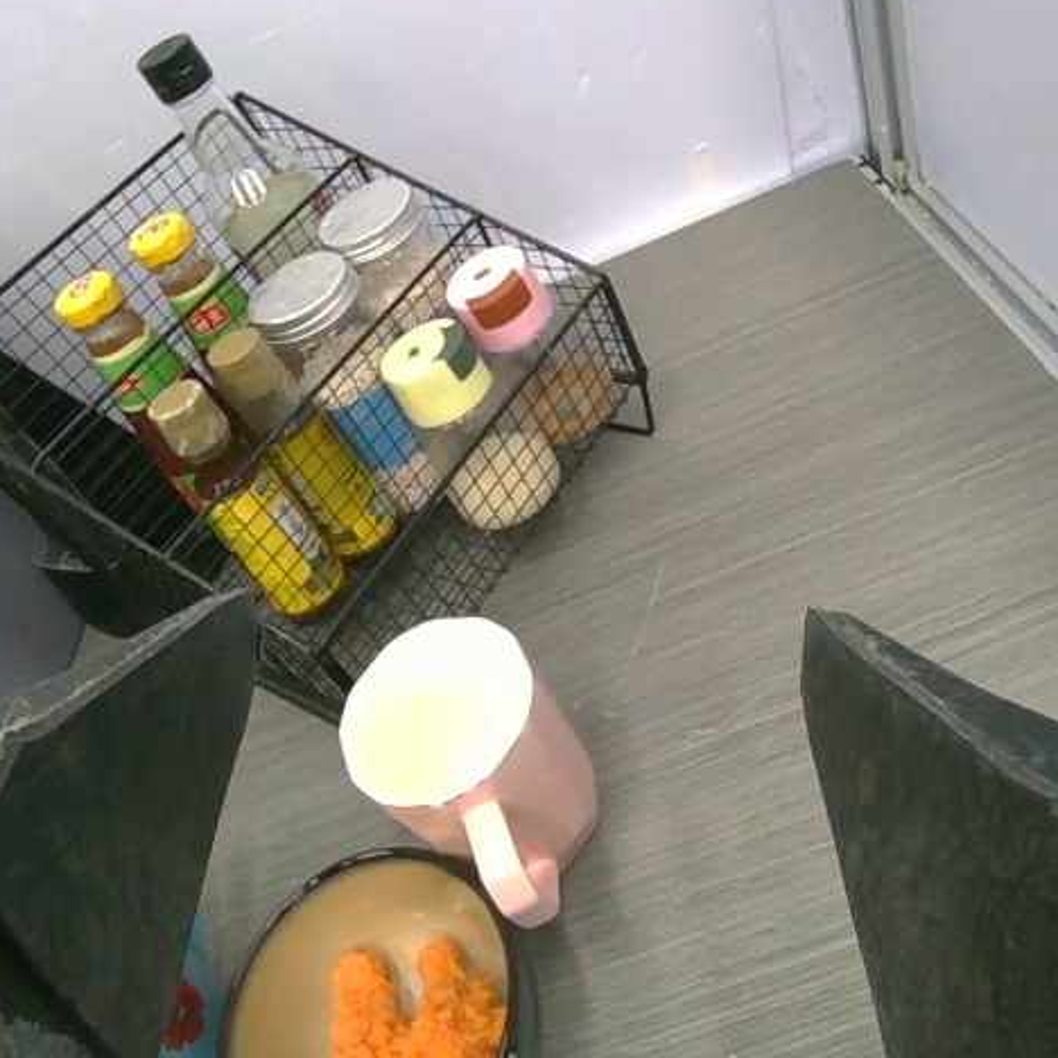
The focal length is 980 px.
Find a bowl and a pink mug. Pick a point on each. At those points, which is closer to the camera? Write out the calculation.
Bowl: pixel (394, 898), depth ≈ 41.0 cm
Pink mug: pixel (462, 747), depth ≈ 36.5 cm
Depths: 36.5 < 41.0
Closer: pink mug
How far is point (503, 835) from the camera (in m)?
0.35
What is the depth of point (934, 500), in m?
0.50
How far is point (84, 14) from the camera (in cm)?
61.0
